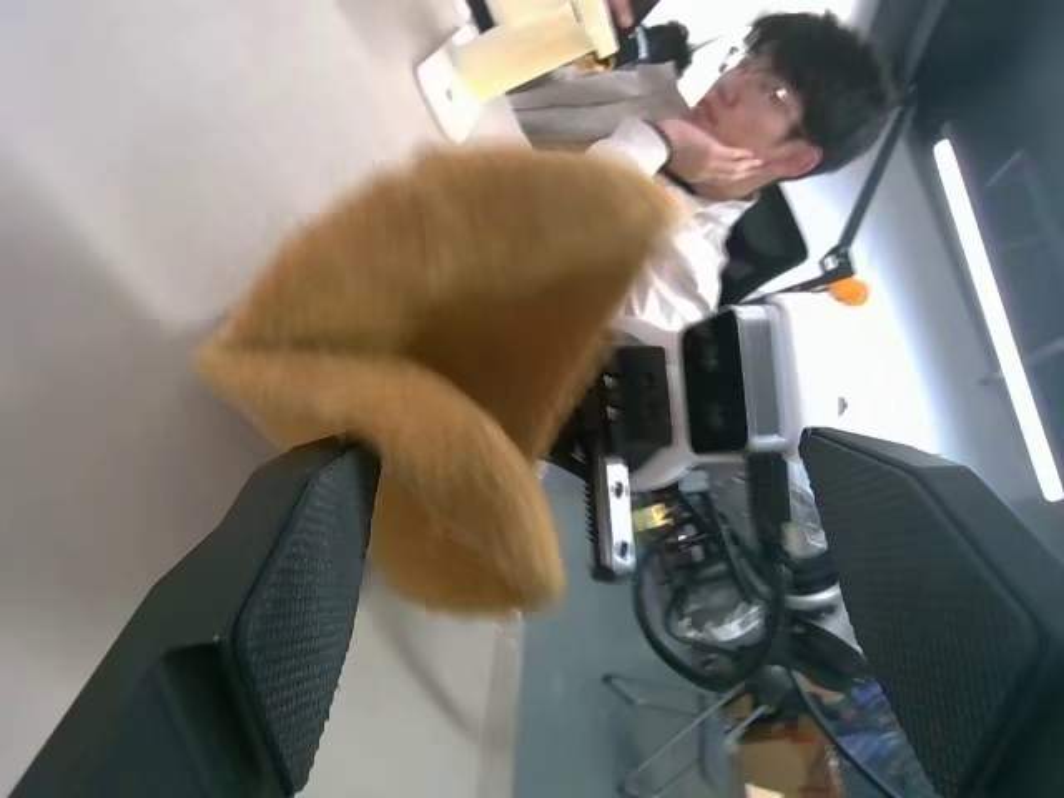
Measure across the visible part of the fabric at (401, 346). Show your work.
Physical size ~ 6.6 cm
Opposite edges: (245, 299), (576, 400)
Size in the image = sqrt((576 - 245)**2 + (400 - 299)**2) = 346 px
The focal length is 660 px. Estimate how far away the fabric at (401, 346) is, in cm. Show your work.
Depth = focal length * physical size / size in the image = 660 * 6.6 / 346 = 12.6 cm
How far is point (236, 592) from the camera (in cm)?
6.0
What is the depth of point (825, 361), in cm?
17.6
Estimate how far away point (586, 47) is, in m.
0.40
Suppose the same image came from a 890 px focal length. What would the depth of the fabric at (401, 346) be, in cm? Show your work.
Depth = focal length * physical size / size in the image = 890 * 6.6 / 346 = 17.0 cm
